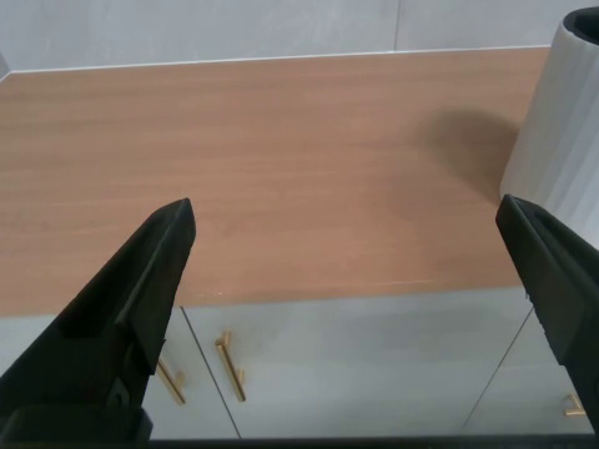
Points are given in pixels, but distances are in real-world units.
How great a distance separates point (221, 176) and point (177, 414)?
0.38 m

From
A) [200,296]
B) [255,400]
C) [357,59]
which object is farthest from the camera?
[357,59]

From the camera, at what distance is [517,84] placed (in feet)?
2.36

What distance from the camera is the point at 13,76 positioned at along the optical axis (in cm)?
80.3

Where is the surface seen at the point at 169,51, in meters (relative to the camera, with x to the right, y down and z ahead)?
(-0.255, -0.339, 0.802)

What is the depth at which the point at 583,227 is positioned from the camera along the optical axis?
0.39m

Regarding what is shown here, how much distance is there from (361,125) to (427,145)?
4.25 inches

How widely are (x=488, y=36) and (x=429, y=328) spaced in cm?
65.1

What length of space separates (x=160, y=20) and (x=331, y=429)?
0.82 metres

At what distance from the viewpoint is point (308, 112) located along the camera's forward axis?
2.144 ft

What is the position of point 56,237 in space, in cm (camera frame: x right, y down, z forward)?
(-27.5, 1.5, 46.7)

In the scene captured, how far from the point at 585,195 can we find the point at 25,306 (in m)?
0.55

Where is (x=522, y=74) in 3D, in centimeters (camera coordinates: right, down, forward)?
(42.6, -28.8, 74.7)

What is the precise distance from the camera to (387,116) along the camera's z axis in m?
0.64

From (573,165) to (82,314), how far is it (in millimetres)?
421

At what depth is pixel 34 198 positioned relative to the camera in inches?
20.44

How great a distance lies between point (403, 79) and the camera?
740mm

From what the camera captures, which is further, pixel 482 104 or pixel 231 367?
pixel 482 104

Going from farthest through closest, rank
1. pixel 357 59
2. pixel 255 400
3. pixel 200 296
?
pixel 357 59
pixel 255 400
pixel 200 296

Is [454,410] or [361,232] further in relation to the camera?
[454,410]

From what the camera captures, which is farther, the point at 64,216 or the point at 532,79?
the point at 532,79

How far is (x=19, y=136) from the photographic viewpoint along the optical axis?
0.63 meters

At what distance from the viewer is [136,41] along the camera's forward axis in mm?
787
